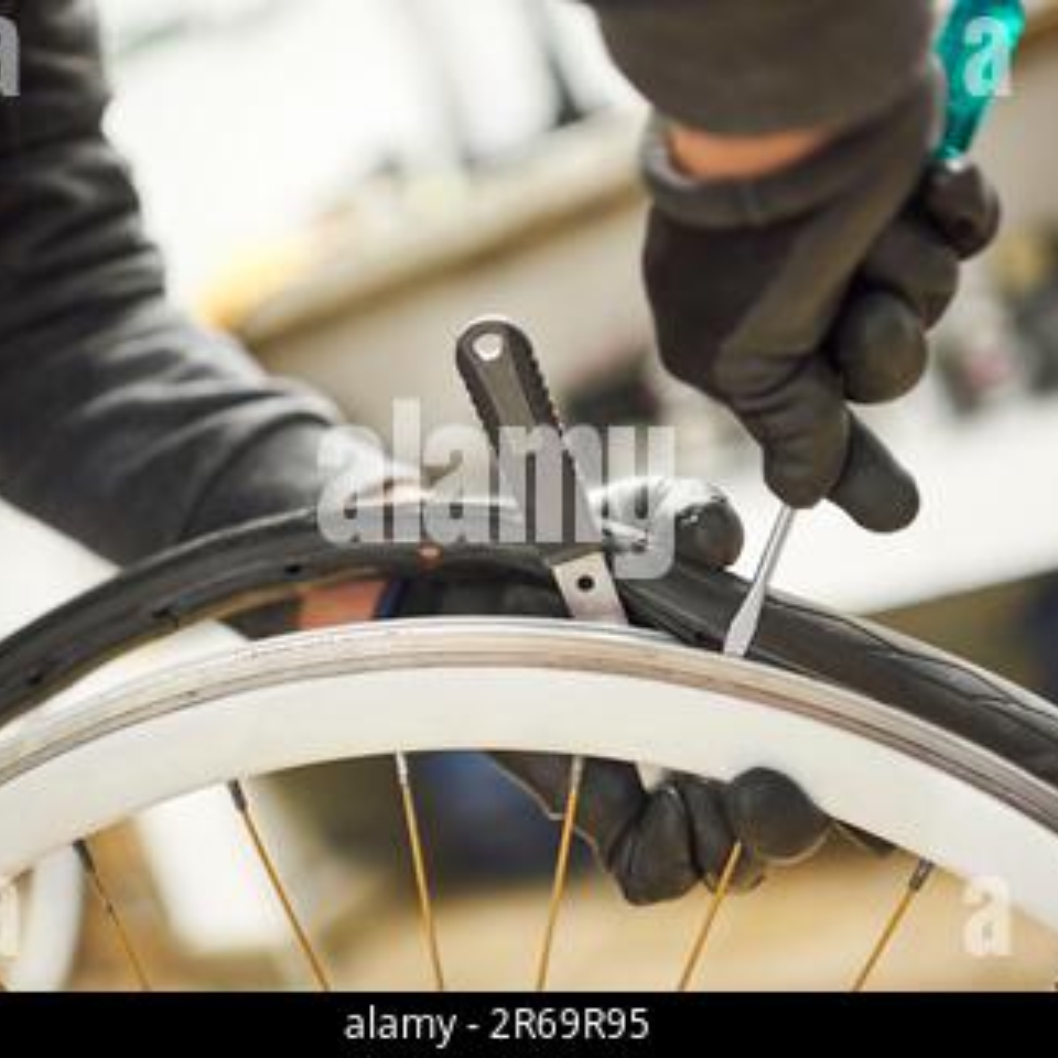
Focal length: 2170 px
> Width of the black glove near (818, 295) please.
112 mm
